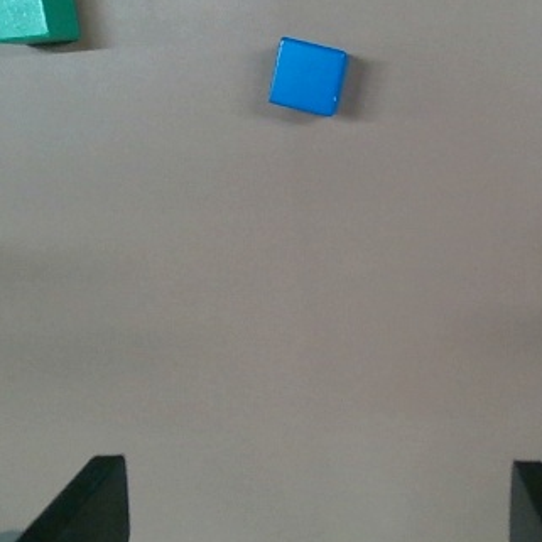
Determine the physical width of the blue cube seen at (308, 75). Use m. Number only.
0.06
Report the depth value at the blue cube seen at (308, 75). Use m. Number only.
0.49
